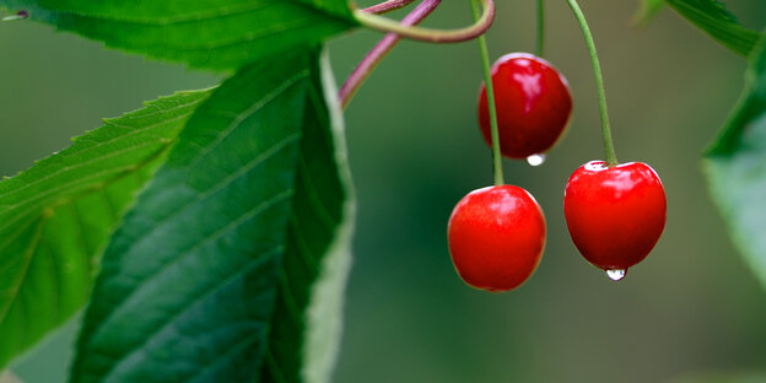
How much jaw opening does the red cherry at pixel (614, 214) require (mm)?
20 mm
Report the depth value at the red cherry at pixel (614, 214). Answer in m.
0.266 m
